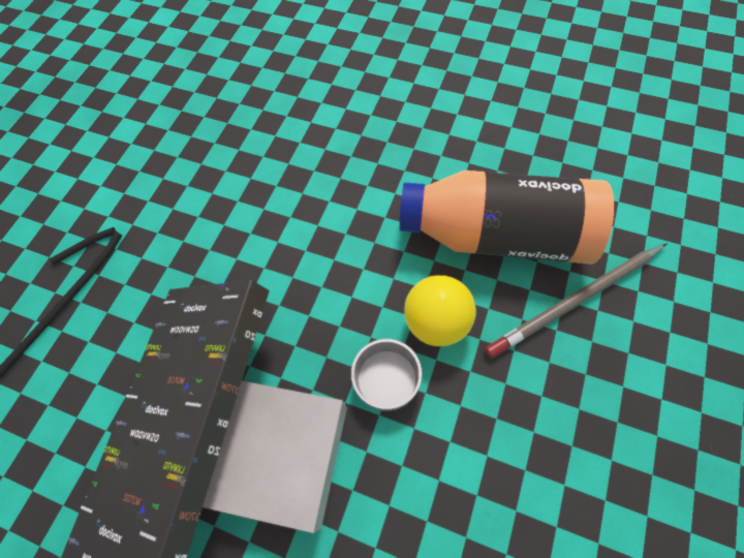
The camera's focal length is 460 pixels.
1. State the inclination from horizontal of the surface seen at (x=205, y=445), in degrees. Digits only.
59
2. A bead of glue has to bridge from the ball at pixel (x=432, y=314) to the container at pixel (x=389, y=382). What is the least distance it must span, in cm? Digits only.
0.7
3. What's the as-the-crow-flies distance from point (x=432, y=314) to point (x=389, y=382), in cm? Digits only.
5.1
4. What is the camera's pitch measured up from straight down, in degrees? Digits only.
25
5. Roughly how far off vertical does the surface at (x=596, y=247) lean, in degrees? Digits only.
23
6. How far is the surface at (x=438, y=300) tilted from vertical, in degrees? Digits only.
83
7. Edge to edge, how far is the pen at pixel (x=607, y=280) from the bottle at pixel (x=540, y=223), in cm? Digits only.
1.1
